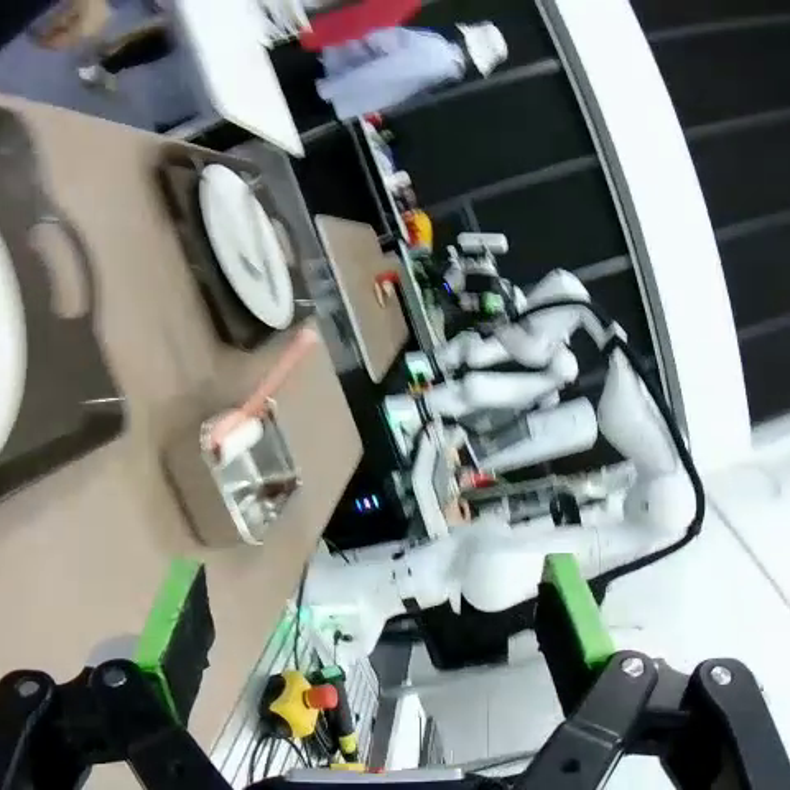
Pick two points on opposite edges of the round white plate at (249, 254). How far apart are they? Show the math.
Actual size ≈ 26.9 cm
Edge pixels: (211, 164), (281, 328)
Size in the image = sqrt((281 - 211)^2 + (328 - 164)^2) = 178 px
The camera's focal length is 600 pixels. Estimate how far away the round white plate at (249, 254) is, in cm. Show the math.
Depth = focal length * actual size / size in the image = 600 * 26.9 / 178 = 90.7 cm
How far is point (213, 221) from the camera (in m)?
0.768
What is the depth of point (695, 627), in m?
2.552
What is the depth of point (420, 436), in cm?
241.6
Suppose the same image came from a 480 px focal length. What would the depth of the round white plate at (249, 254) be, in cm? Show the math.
Depth = focal length * actual size / size in the image = 480 * 26.9 / 178 = 72.5 cm
